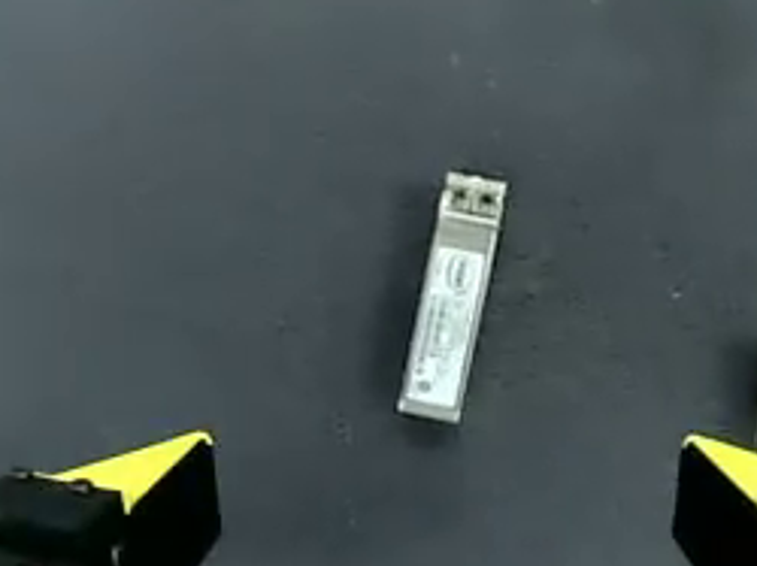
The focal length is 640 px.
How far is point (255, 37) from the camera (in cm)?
16.9
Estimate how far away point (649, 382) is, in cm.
14.4
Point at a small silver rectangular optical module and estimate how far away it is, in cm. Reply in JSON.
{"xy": [470, 201], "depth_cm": 15.0}
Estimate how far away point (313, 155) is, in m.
0.161
